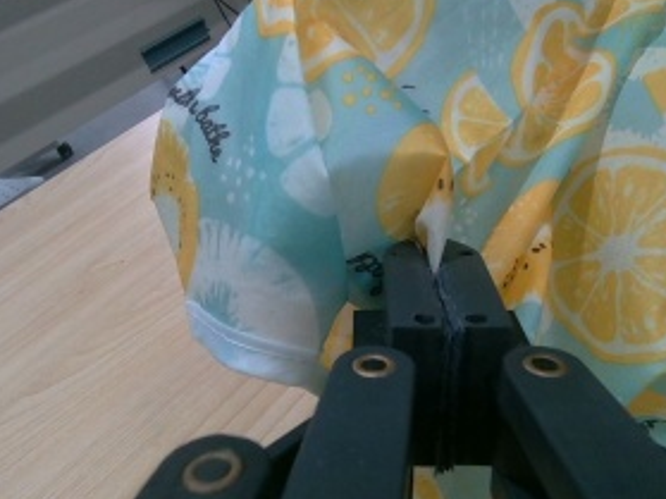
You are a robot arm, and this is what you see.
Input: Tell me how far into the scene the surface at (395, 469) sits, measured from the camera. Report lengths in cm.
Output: It's 5.3 cm away.
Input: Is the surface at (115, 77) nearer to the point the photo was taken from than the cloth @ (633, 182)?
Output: nope
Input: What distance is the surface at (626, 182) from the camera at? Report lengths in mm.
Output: It's about 129 mm away.
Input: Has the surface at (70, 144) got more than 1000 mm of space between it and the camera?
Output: yep
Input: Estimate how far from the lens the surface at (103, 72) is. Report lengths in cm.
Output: The depth is 138.5 cm.
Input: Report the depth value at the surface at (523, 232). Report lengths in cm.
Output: It's about 12.6 cm away.
